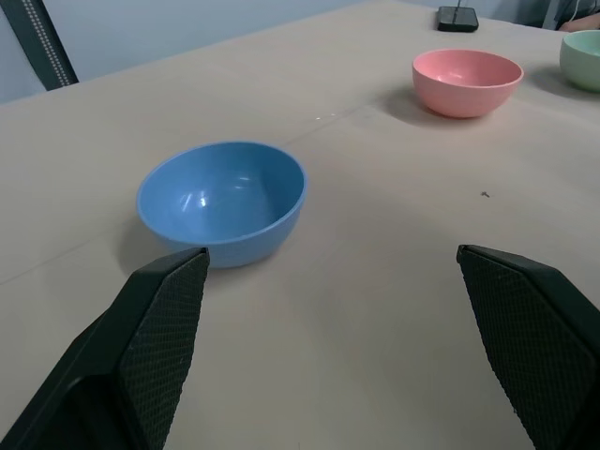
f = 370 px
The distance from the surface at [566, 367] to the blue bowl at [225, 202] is 28.4 cm.
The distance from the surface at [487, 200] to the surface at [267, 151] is 20.8 cm.
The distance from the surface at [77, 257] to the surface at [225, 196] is 13.3 cm.
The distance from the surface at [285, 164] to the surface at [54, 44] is 70.1 cm.
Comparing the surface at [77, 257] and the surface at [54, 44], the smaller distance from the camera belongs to the surface at [77, 257].
